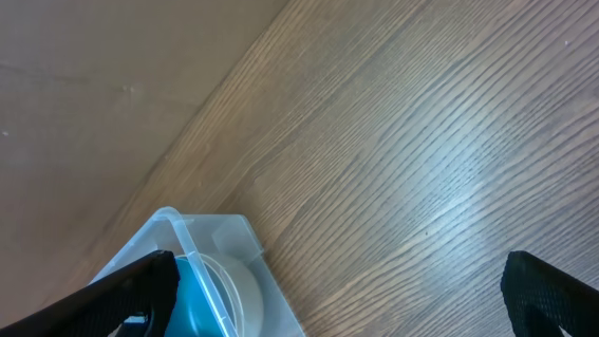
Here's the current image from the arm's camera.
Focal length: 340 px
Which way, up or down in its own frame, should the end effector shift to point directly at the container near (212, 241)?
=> down
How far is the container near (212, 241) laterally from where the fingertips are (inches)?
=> left: 7.0 in
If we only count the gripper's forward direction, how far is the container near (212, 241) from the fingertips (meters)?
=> about 0.315 m
